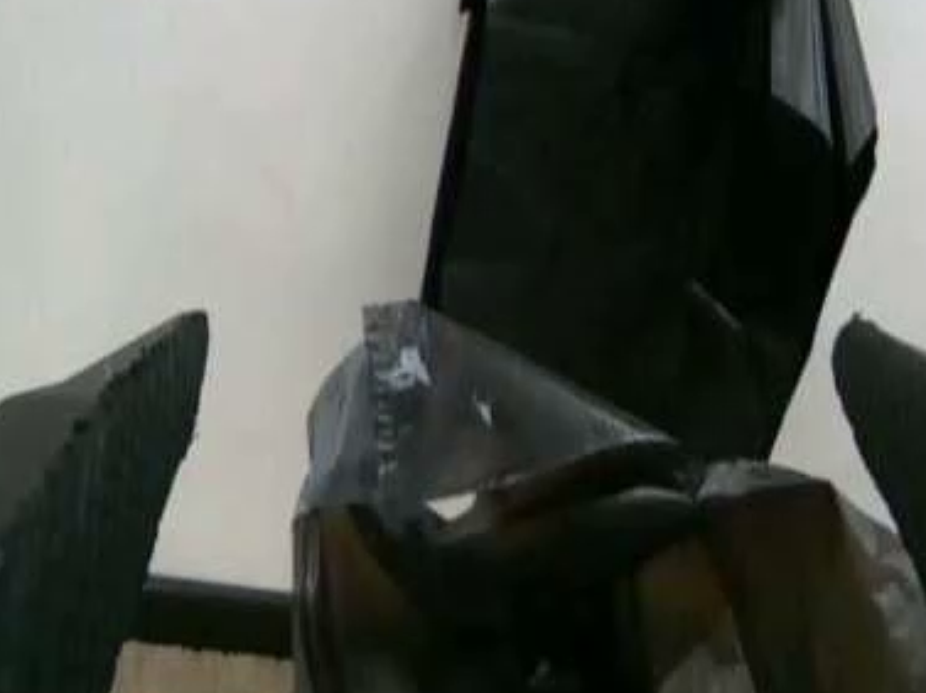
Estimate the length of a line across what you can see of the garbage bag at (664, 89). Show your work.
Actual size: about 24.6 cm
Endpoints: (463, 63), (872, 117)
Size in the image = sqrt((872 - 463)^2 + (117 - 63)^2) = 413 px
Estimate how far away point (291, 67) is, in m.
0.50
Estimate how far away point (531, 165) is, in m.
0.52
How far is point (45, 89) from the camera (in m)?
0.48
